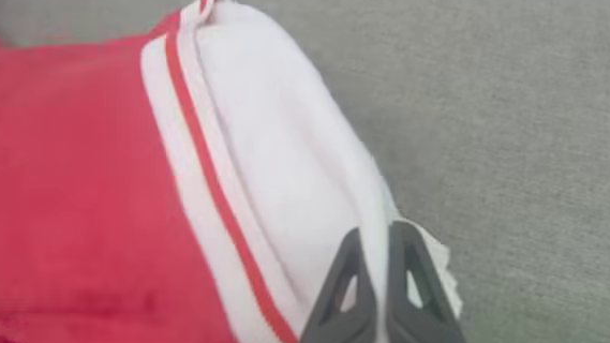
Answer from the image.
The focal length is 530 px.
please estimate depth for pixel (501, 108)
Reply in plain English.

From where the picture was taken, pixel (501, 108) is about 9.0 inches away.

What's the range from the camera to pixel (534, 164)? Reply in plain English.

As far as I can tell, pixel (534, 164) is 8.4 inches from the camera.

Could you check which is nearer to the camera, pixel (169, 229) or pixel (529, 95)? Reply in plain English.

Between pixel (529, 95) and pixel (169, 229), the nearer to the camera turns out to be pixel (169, 229).

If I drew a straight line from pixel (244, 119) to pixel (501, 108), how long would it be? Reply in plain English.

Between pixel (244, 119) and pixel (501, 108), the distance is 5.3 inches.

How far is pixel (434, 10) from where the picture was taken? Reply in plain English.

Seen from the camera, pixel (434, 10) lies at a depth of 10.3 inches.

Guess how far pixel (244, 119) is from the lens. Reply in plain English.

The distance from the camera to pixel (244, 119) is 5.5 inches.

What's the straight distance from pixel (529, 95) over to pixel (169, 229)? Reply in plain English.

The Euclidean distance from pixel (529, 95) to pixel (169, 229) measures 6.8 inches.

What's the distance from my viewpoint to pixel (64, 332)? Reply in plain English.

The camera sees pixel (64, 332) at a depth of 5.8 inches.

